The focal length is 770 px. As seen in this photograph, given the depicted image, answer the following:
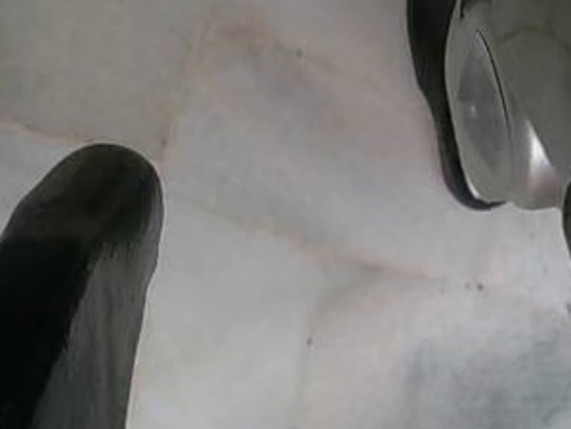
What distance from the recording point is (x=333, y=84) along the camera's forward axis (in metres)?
0.568

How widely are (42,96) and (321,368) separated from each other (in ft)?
1.030

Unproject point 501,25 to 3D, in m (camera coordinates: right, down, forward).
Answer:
(0.070, -0.060, 0.240)

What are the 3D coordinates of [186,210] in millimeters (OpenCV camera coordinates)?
(-78, -3, 614)

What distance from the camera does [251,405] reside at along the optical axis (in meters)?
0.661

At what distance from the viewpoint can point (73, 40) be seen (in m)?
0.577

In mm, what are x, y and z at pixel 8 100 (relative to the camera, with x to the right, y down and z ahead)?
(-215, -89, 599)

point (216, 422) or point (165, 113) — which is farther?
point (216, 422)

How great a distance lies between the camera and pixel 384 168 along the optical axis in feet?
1.924

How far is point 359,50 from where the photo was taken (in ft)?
1.829

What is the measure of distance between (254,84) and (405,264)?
0.606ft

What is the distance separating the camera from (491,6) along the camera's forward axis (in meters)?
0.286

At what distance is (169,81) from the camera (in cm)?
58.0

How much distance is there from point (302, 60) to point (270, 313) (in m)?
0.209

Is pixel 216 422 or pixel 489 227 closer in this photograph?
pixel 489 227

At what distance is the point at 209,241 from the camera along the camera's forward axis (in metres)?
0.620

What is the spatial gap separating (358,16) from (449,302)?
0.239 m

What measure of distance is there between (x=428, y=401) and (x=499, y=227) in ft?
0.534

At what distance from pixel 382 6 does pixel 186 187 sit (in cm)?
20.7

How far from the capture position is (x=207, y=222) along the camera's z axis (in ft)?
2.019
